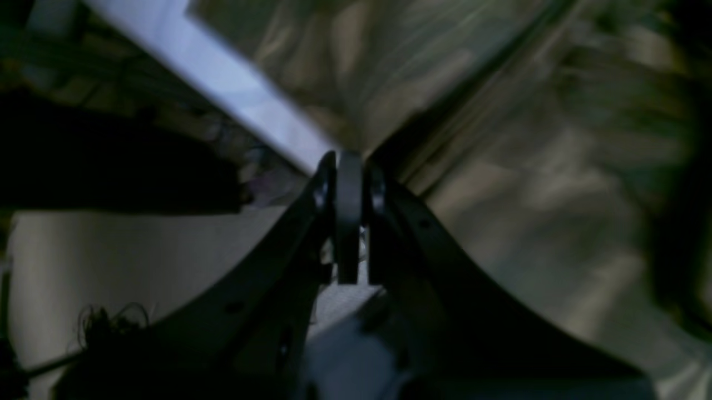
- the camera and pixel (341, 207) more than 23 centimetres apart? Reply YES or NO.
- NO.
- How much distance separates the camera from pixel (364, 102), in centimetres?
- 15.2 centimetres, roughly.
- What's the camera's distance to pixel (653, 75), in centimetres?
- Roughly 10.7 centimetres from the viewpoint.
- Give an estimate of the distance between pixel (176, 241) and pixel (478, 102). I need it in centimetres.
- That's roughly 139.6 centimetres.
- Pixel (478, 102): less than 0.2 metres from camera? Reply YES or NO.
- YES.
